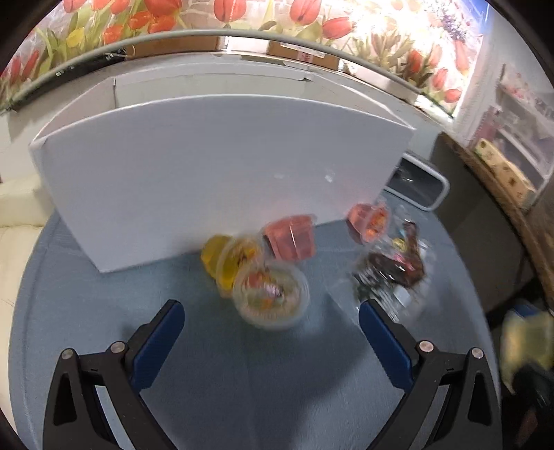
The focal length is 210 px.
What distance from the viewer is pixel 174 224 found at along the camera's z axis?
0.427 feet

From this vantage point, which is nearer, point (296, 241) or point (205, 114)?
point (205, 114)

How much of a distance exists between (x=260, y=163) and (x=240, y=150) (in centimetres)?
1.7

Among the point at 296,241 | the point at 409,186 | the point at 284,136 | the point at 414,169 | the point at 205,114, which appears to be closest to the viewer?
the point at 205,114

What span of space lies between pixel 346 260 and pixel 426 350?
0.13m

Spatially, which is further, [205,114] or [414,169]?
[414,169]

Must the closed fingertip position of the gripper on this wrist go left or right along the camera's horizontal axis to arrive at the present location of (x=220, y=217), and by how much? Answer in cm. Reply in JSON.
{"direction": "left", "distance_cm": 3.7}

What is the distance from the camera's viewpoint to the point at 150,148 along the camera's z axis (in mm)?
84

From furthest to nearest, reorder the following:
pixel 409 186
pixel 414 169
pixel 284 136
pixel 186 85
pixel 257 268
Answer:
1. pixel 409 186
2. pixel 414 169
3. pixel 186 85
4. pixel 257 268
5. pixel 284 136

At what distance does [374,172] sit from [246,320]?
0.17 m

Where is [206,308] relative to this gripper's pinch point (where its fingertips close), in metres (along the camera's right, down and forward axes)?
(-0.047, 0.014, 0.008)

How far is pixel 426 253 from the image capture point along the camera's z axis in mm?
219

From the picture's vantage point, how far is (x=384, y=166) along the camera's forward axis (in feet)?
0.57

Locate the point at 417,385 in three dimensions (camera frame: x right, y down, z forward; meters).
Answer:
(0.046, 0.047, 0.044)

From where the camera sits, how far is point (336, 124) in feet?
0.39

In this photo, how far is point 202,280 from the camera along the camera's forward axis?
0.495ft

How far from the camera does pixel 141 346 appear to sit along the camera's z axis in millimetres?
65

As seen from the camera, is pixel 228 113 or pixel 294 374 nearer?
pixel 228 113

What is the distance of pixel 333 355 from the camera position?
0.13 m

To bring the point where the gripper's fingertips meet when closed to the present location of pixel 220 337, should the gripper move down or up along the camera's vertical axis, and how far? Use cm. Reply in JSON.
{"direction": "down", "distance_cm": 3.0}

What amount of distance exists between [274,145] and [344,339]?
0.467ft

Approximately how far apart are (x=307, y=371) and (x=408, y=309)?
0.12 m

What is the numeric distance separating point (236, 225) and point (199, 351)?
94 millimetres

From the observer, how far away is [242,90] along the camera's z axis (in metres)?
0.24

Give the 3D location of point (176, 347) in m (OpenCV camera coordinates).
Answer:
(-0.064, 0.071, 0.116)

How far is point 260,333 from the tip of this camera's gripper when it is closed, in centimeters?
3.1

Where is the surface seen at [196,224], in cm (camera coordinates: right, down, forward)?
(-5.3, -1.0, 13.9)
